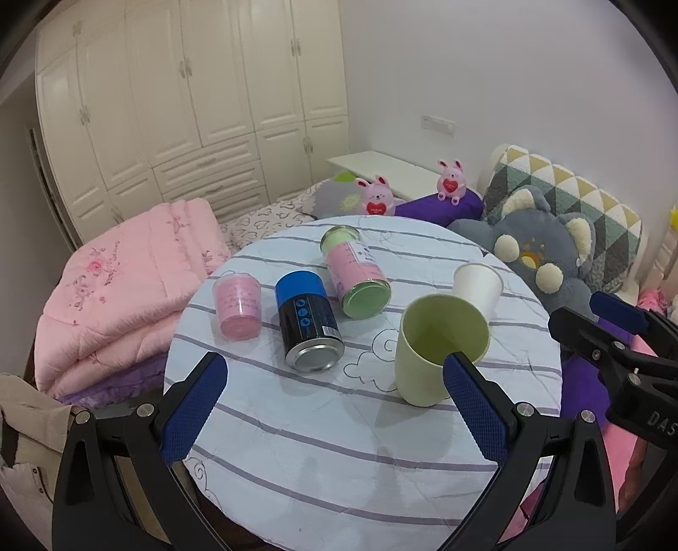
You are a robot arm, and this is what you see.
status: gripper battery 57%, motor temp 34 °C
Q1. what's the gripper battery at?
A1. The gripper battery is at 57%.

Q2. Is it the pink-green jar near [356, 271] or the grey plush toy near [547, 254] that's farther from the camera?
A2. grey plush toy

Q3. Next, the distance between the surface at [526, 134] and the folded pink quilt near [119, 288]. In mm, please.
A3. 1703

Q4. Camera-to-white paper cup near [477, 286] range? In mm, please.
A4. 279

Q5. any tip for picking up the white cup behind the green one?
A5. Come in from above or move the green cup first, and grip lightly so you don't crush it or knock its neighbour.

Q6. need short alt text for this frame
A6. Gripper over a round bedroom table with cups and cans

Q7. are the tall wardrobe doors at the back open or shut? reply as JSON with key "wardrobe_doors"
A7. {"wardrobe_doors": "shut"}

